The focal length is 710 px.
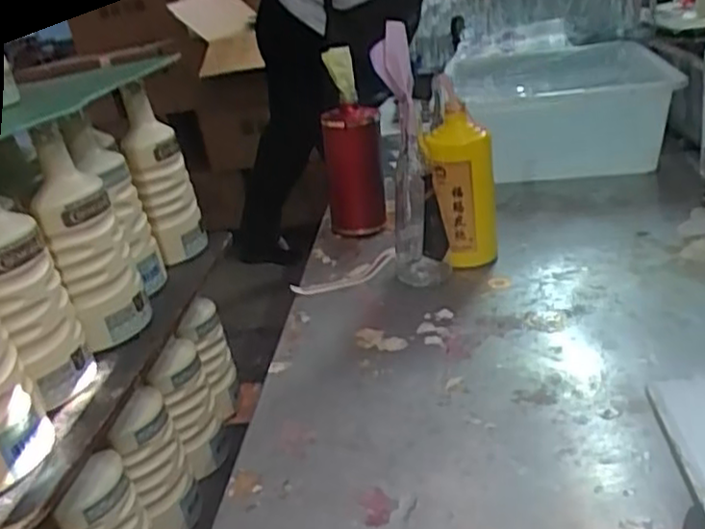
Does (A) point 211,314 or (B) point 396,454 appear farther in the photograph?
(A) point 211,314

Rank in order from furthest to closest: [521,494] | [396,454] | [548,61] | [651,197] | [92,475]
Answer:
[548,61]
[651,197]
[92,475]
[396,454]
[521,494]

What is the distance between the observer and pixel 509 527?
492 mm

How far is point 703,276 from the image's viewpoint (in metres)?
0.804

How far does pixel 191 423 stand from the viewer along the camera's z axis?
2.974 ft

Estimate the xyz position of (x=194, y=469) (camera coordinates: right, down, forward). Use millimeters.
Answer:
(-200, 261, 904)

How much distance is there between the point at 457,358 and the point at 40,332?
1.274ft

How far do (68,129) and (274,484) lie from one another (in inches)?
17.14

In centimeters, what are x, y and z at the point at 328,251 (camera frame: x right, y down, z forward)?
(-3.3, -1.8, 97.0)

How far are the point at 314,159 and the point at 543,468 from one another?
4.720ft

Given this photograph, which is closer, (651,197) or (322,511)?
(322,511)

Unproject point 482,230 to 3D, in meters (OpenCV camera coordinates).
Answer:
(0.154, -0.041, 0.845)

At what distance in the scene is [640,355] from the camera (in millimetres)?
669

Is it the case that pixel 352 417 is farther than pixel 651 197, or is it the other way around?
pixel 651 197

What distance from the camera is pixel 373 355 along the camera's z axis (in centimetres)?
71.9

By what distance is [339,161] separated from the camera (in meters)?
0.965

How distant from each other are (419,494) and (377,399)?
0.129 meters

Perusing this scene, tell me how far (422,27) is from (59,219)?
0.988m

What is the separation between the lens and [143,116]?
83.9 centimetres

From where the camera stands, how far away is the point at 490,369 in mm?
669

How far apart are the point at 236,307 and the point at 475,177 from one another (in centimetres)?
127.8

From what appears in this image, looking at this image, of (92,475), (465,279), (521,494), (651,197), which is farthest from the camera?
(651,197)

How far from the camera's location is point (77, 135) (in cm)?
75.3
